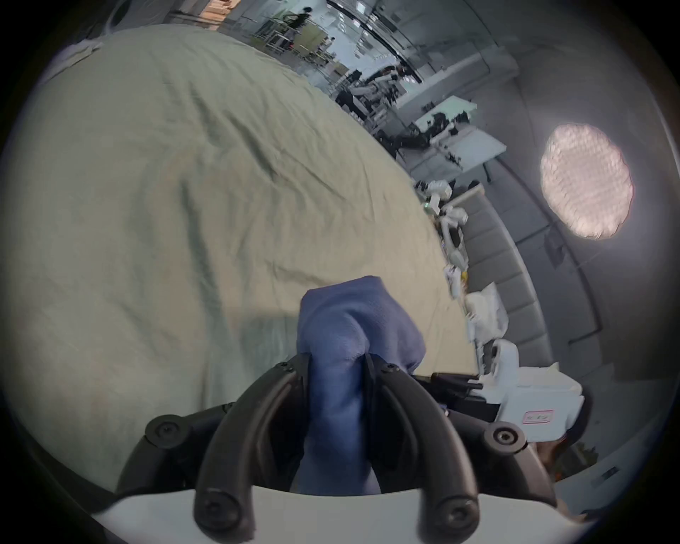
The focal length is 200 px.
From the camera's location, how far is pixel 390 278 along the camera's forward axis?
31.4 centimetres

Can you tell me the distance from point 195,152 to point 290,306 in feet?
0.575

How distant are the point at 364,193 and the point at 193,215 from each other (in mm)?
323

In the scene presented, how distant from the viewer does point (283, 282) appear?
0.544ft

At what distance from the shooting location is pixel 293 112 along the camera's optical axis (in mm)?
317

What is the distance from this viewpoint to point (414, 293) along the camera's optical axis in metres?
0.368

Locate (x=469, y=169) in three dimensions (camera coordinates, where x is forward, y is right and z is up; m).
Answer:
(2.173, 1.783, 1.439)

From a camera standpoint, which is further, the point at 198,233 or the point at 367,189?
the point at 367,189

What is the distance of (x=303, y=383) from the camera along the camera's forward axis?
7.9 cm

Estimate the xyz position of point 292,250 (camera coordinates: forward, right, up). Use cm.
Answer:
(18.6, -4.6, 2.1)

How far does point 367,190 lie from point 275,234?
0.290 m

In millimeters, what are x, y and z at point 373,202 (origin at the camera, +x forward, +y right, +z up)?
(396, 69, 147)

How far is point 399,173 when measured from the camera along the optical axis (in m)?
0.843

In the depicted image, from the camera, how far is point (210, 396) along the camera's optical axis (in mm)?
89

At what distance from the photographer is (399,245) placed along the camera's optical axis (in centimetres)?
40.6

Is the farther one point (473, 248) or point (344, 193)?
point (473, 248)

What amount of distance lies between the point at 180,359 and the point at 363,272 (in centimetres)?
22.2

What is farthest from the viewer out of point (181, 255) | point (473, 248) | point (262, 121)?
point (473, 248)

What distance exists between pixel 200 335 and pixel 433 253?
2.235 ft

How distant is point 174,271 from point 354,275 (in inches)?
7.50

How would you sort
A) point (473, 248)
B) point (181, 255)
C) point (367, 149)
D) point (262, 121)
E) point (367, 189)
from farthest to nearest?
point (473, 248)
point (367, 149)
point (367, 189)
point (262, 121)
point (181, 255)

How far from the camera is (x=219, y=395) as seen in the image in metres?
0.094

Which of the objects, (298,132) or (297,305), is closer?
(297,305)
